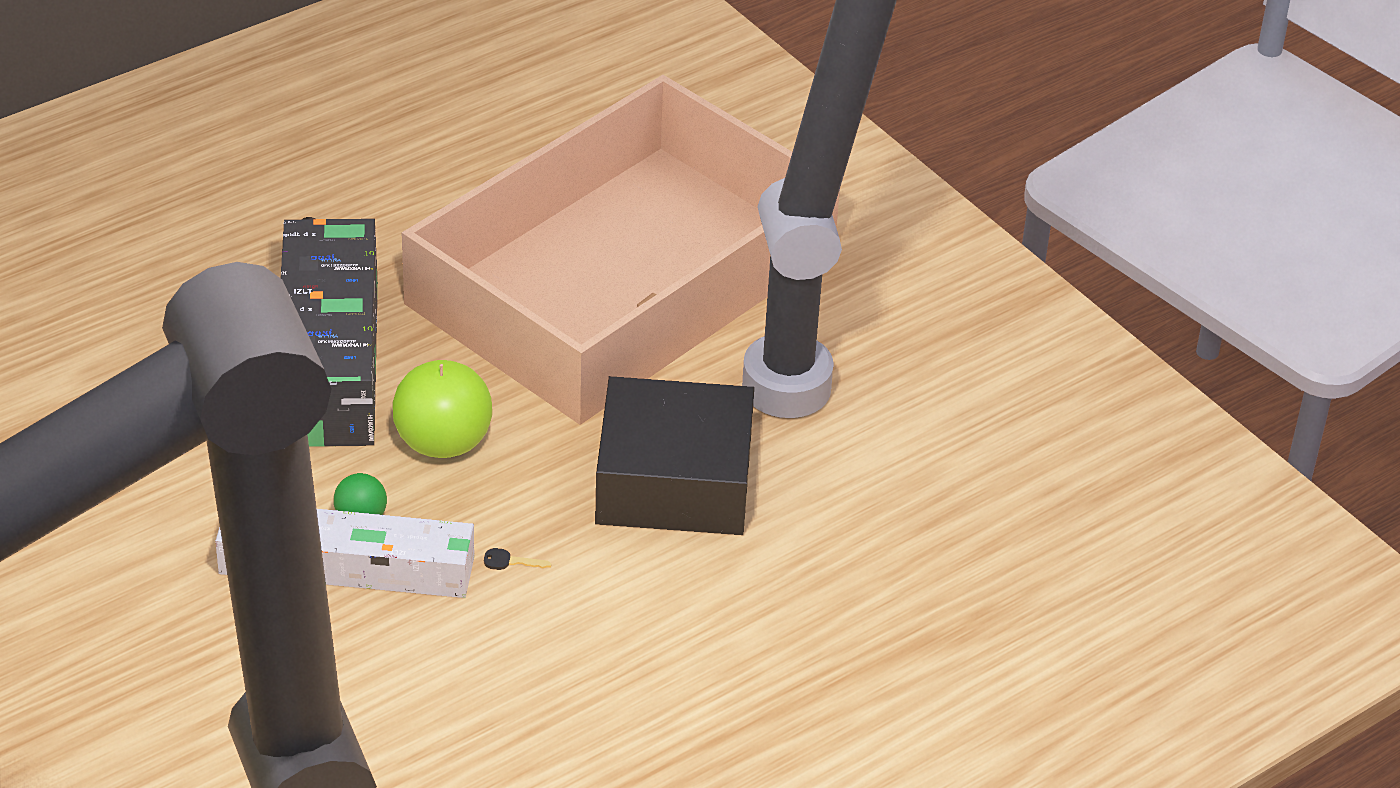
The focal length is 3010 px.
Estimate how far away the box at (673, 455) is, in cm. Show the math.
Actual size: about 11.1 cm
Edge pixels: (599, 450), (748, 461)
Apparent size = sqrt((748 - 599)^2 + (461 - 450)^2) = 149 px
Depth = focal length * actual size / apparent size = 3010 * 11.1 / 149 = 224.2 cm
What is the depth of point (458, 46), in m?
2.69
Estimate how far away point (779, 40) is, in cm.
416.7
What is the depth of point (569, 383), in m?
2.32
